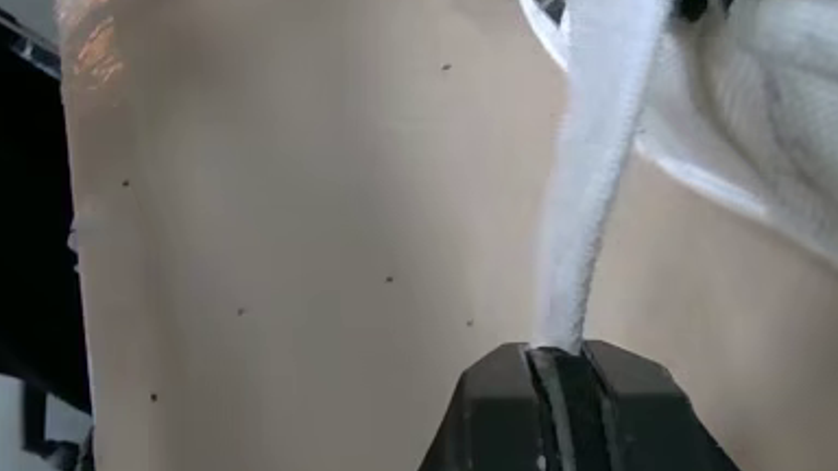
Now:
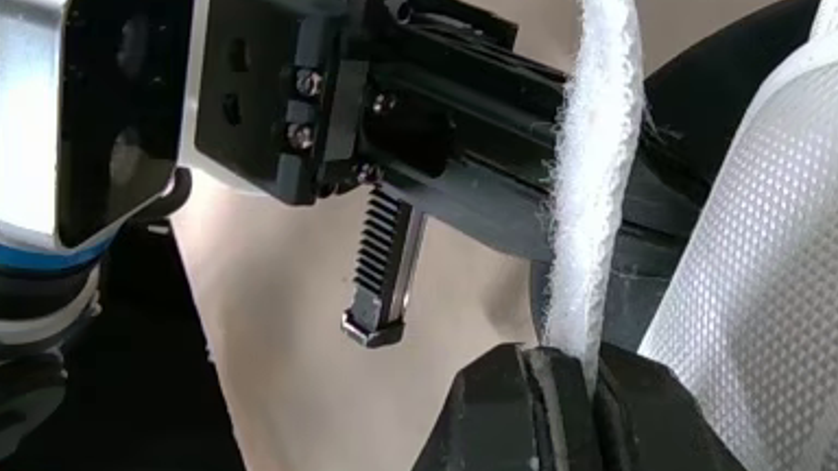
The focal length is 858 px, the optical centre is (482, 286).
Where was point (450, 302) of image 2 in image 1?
out of view
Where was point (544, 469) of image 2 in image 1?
on the gripper
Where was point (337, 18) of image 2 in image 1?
out of view
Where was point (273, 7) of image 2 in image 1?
out of view
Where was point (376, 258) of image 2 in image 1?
out of view
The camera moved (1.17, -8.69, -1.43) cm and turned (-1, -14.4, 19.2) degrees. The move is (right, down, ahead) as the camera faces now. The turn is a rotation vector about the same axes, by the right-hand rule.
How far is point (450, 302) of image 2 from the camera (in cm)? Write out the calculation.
In image 1: out of view, so can't triangulate
Estimated depth ≈ 22.9 cm
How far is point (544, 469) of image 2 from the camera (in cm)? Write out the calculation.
In image 1: it moves with the camera, so can't triangulate
Estimated depth ≈ 6.8 cm
